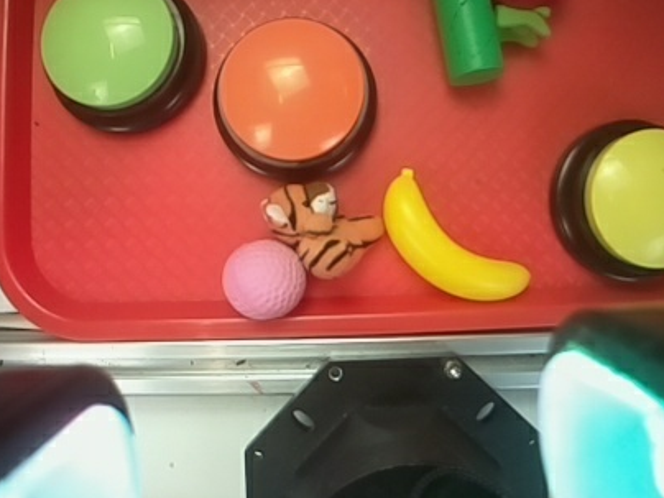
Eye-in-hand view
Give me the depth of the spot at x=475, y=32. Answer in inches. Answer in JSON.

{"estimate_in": 10.1}

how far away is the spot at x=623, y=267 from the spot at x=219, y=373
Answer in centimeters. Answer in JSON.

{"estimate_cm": 21.1}

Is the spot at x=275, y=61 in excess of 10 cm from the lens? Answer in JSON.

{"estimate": true}

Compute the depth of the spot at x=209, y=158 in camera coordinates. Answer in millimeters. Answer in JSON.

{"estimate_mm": 287}

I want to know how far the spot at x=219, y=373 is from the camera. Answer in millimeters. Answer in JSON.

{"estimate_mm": 288}

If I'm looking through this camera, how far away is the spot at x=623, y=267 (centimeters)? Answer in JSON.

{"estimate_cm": 26.1}

